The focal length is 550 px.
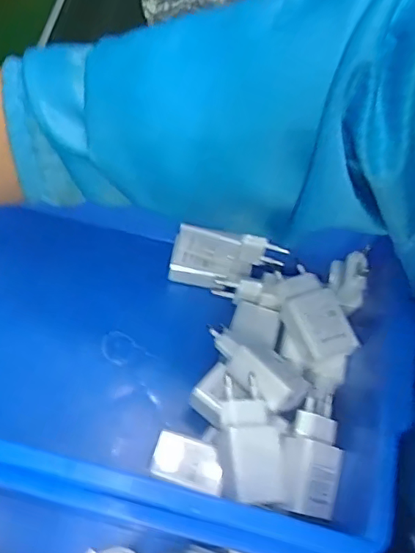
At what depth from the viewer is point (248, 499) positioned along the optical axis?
1.059 feet

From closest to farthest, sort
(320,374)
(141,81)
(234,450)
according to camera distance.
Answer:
(141,81)
(234,450)
(320,374)

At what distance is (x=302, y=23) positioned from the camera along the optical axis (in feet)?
0.821

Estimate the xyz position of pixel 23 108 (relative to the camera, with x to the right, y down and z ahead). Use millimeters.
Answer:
(-100, -89, 300)

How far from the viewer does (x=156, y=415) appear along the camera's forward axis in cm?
40.5

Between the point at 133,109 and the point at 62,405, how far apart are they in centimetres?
22.1

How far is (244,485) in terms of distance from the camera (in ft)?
1.062

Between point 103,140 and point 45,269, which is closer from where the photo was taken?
point 103,140

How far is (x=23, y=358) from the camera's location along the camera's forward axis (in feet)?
1.333

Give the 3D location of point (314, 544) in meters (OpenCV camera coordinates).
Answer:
(0.059, 0.148, 0.292)

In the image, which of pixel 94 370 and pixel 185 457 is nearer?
pixel 185 457

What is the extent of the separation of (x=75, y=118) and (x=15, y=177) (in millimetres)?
59

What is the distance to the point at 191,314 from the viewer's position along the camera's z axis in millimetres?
454

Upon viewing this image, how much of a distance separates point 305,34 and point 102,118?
104 mm

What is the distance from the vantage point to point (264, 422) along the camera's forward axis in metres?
0.345

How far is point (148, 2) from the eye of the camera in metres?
0.566

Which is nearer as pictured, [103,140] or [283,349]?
[103,140]

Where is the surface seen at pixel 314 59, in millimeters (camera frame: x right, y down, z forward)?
(41, -86, 246)

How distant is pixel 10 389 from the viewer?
38.6 centimetres

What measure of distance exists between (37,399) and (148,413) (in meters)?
0.085

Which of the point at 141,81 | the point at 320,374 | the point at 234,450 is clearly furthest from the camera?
the point at 320,374

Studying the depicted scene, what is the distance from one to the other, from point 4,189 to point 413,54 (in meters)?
0.224

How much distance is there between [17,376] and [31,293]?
0.235ft
